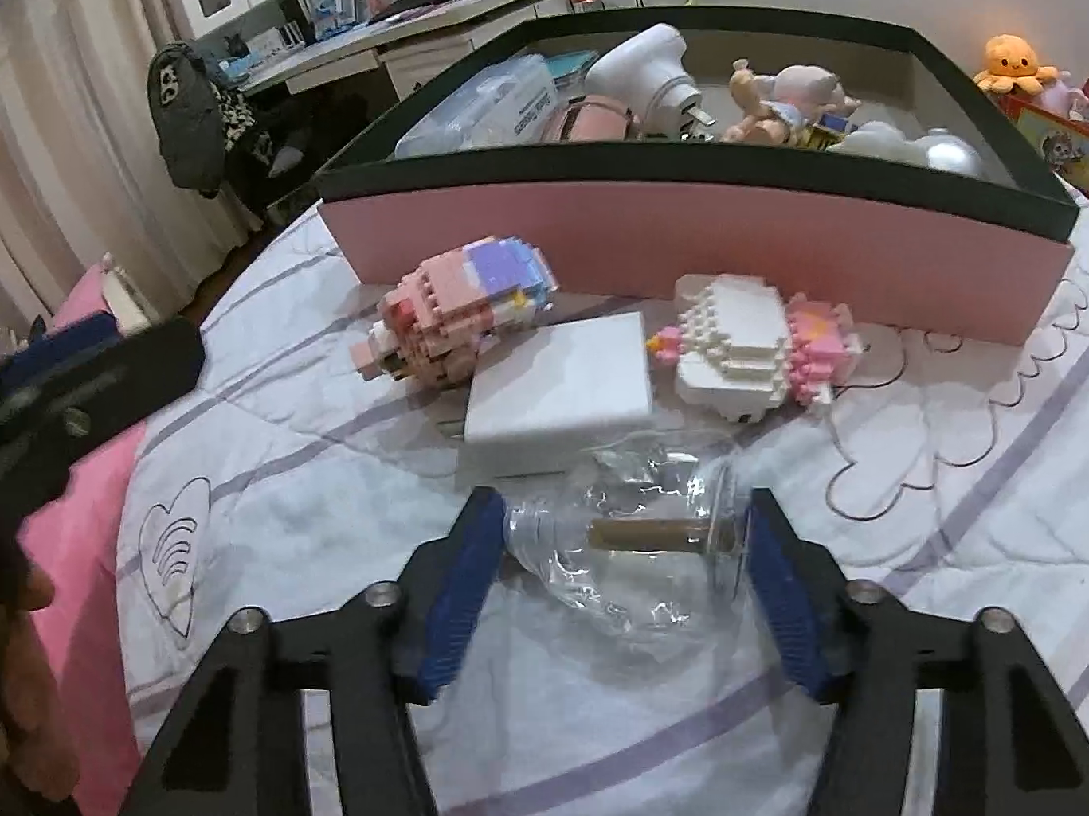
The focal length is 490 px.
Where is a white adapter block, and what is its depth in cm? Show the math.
Pixel: (555, 392)
Edge pixels: (467, 410), (649, 384)
Size in pixels = √((649 - 467)² + (410 - 384)²) = 184 px
Real size ≈ 4.9 cm
Distance from the camera = focal length × real size / size in pixels = 490 × 4.9 / 184 = 13.0 cm
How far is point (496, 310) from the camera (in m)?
0.127
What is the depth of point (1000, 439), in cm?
11.5
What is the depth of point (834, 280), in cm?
14.1
